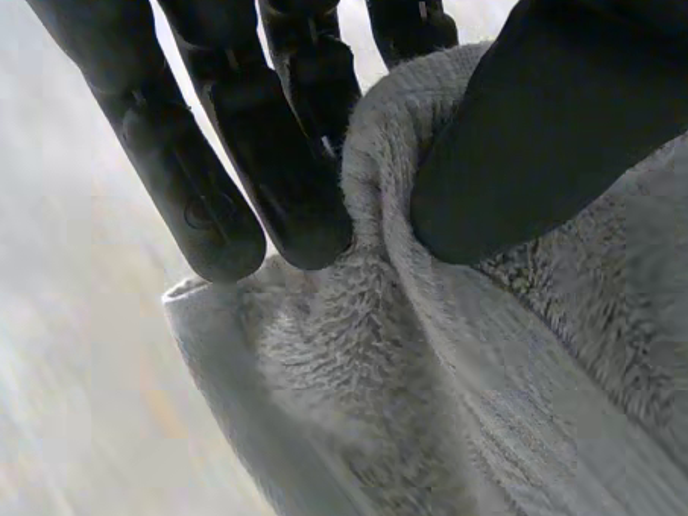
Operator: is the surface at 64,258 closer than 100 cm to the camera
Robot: yes
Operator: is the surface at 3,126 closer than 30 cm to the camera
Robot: no
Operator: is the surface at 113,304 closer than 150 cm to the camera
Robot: yes
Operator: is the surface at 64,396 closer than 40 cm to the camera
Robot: no
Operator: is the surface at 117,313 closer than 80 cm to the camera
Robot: yes
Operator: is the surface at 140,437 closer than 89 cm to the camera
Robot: yes
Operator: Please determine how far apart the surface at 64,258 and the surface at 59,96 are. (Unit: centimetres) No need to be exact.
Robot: That's roughly 22 cm.
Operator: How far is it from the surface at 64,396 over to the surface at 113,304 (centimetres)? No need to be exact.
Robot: approx 10 cm
